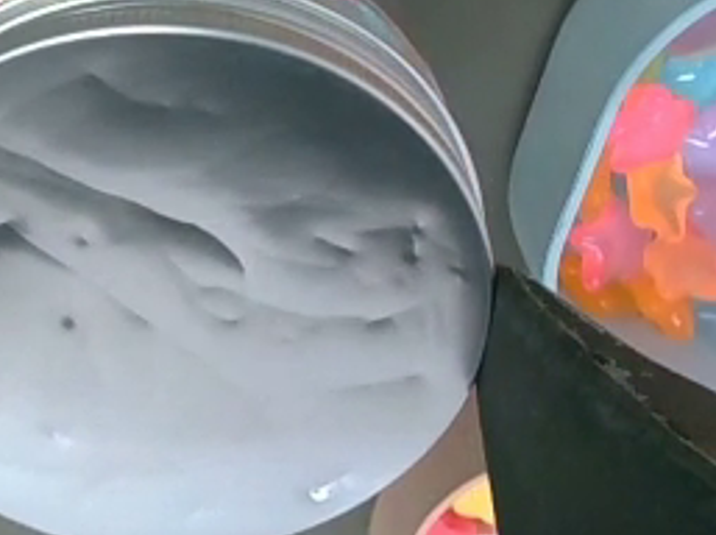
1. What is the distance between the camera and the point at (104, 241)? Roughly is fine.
roughly 13 centimeters
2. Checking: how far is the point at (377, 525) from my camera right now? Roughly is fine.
roughly 30 centimeters
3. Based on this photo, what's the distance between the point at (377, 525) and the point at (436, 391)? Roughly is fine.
roughly 16 centimeters
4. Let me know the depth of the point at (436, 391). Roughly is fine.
roughly 15 centimeters
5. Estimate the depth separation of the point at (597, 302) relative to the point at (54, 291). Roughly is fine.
roughly 12 centimeters
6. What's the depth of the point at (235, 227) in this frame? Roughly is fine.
roughly 13 centimeters
